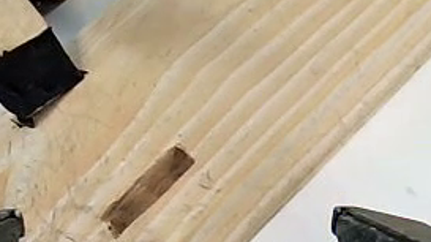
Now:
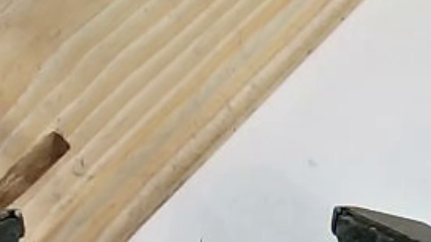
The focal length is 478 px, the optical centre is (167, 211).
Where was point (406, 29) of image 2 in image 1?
out of view
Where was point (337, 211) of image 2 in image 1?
on the gripper
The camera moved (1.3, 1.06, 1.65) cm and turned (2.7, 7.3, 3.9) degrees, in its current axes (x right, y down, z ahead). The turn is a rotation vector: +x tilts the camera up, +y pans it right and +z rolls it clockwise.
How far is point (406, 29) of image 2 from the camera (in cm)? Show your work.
In image 1: out of view, so can't triangulate
Estimated depth ≈ 15.2 cm
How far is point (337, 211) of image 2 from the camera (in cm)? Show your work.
In image 1: it moves with the camera, so can't triangulate
Estimated depth ≈ 10.0 cm
